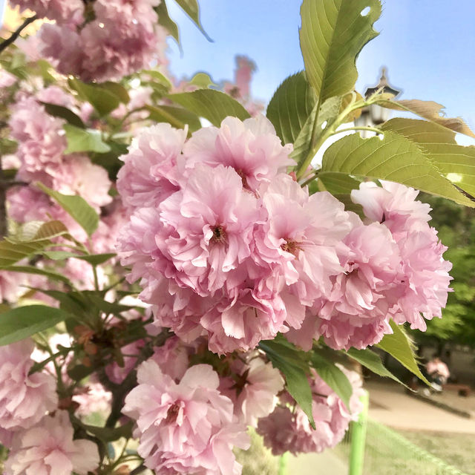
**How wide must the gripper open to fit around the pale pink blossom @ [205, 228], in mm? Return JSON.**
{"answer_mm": 46}

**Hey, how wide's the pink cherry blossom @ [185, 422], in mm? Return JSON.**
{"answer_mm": 53}

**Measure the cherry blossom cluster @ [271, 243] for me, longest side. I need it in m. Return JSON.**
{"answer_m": 0.132}

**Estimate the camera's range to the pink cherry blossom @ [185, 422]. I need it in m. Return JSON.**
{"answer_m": 0.305}

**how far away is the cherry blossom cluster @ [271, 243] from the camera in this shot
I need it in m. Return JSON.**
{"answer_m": 0.238}

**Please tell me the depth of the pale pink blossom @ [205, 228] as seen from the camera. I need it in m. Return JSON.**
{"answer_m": 0.243}

